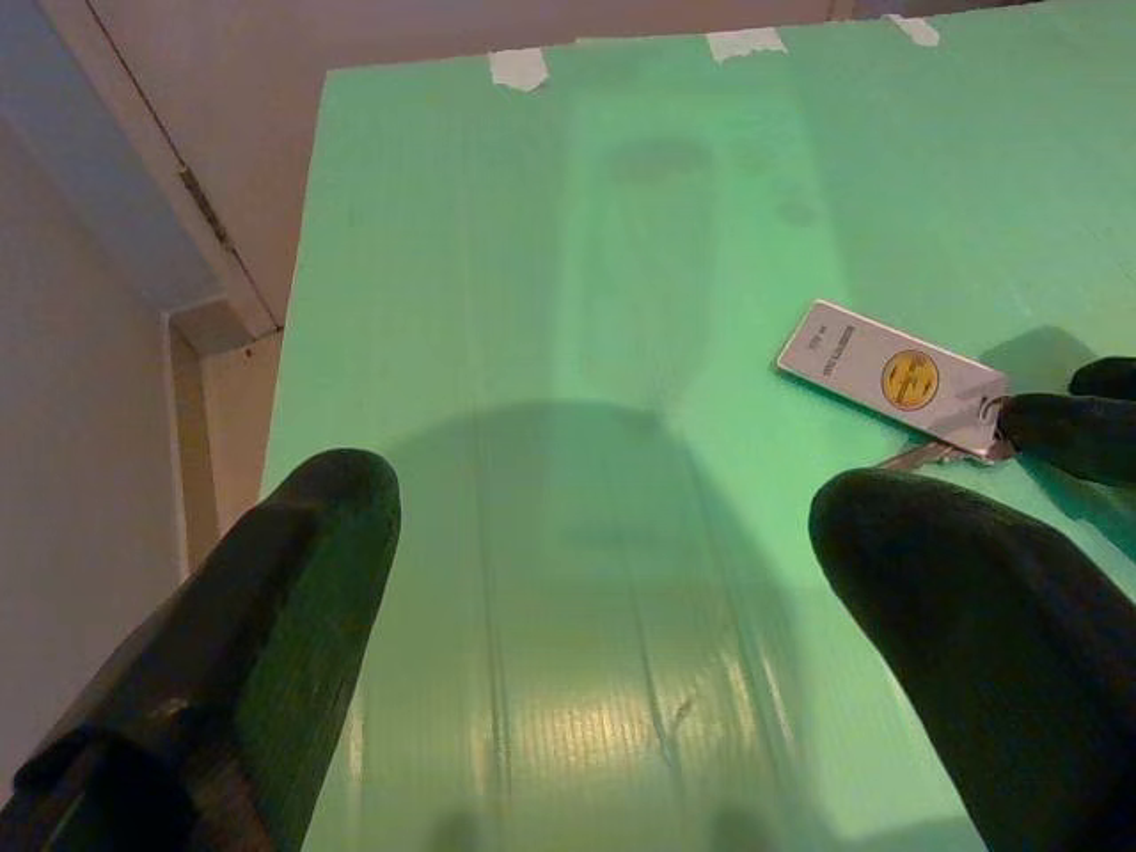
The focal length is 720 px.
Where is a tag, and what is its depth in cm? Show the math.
Position in the image: (881, 368)
Opposite edges: (798, 330), (996, 417)
Apparent size = sqrt((996 - 798)^2 + (417 - 330)^2) = 216 px
Physical size: about 7.8 cm
Distance = focal length * physical size / apparent size = 720 * 7.8 / 216 = 26.0 cm
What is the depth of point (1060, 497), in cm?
24.3
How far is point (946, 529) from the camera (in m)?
0.076
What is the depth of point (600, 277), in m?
0.316
